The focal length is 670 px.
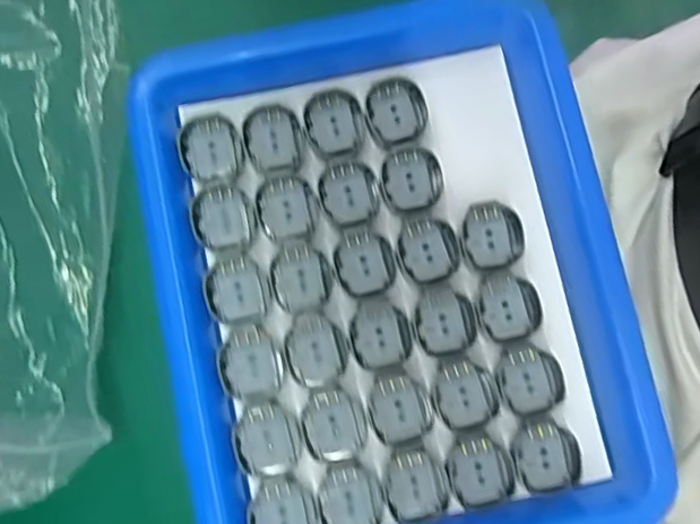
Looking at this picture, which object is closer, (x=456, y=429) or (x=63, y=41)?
(x=456, y=429)

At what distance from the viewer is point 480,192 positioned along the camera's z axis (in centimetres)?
27.1

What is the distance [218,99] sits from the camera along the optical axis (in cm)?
28.5

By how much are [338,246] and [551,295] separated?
8.7cm

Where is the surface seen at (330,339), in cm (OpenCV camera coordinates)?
(-0.8, 3.1, 26.4)

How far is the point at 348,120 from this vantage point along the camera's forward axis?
10.93 inches

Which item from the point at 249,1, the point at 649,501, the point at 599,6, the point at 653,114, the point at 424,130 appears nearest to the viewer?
the point at 649,501

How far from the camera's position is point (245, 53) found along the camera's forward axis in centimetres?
26.9

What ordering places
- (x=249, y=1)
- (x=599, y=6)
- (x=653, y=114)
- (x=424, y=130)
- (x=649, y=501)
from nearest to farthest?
(x=649, y=501) → (x=424, y=130) → (x=249, y=1) → (x=653, y=114) → (x=599, y=6)

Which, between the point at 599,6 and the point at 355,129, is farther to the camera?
the point at 599,6

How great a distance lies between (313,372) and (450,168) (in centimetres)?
10.0

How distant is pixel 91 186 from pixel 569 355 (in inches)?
8.24

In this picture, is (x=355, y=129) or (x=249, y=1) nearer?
(x=355, y=129)

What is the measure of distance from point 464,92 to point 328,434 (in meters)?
0.15

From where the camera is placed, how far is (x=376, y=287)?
269 millimetres

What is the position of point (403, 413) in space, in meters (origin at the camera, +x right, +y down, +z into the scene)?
(0.021, 0.060, 0.261)

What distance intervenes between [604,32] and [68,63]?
104.4 centimetres

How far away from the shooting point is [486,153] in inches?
10.85

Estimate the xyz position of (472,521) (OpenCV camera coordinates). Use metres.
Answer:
(0.046, 0.098, 0.251)

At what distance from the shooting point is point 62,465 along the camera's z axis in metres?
0.26

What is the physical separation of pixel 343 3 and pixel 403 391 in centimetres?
19.2

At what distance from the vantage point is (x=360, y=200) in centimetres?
27.3

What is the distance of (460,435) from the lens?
260mm
